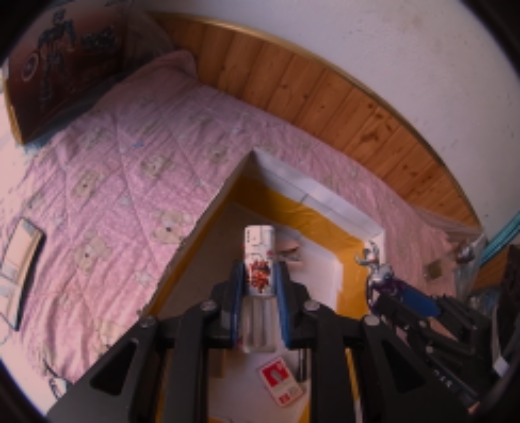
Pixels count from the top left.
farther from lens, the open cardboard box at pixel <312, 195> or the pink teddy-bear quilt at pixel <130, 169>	pink teddy-bear quilt
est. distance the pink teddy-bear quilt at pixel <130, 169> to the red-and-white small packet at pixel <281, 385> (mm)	395
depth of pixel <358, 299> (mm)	231
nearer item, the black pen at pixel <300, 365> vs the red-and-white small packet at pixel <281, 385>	red-and-white small packet
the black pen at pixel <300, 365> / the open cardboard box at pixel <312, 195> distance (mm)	230
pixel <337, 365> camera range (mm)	44
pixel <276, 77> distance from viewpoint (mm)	464
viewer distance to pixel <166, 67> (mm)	435
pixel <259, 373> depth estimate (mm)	188
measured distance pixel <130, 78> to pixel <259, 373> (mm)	692
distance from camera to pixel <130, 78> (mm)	372
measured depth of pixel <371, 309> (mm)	136
